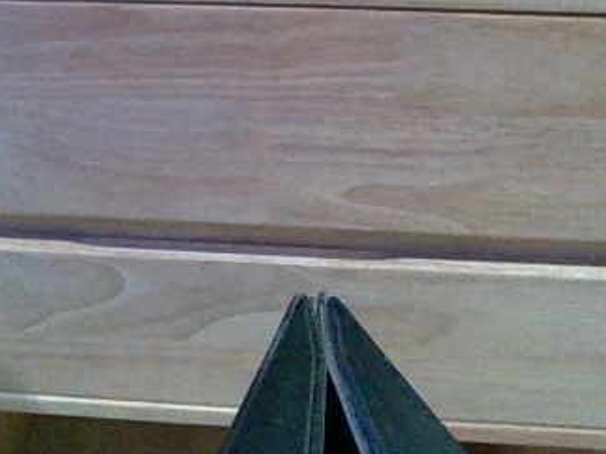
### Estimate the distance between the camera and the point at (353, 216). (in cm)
The distance between the lens and the point at (353, 216) is 42.7 cm.

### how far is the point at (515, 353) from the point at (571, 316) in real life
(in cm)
Going straight from the point at (571, 316) to the point at (515, 353) covers 4.5 cm.

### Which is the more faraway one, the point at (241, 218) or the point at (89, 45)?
Between the point at (89, 45) and the point at (241, 218), the one that lies farther from the camera is the point at (241, 218).

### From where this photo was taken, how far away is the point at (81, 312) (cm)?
Judging by eye, the point at (81, 312) is 48.7 cm from the camera.

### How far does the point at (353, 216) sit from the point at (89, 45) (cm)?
The actual distance between the point at (89, 45) and the point at (353, 216) is close to 17.2 cm.

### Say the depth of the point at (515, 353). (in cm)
Along the camera's viewing axis, the point at (515, 353) is 49.4 cm out.

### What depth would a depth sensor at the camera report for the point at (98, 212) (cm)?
In camera coordinates, the point at (98, 212) has a depth of 43.1 cm.

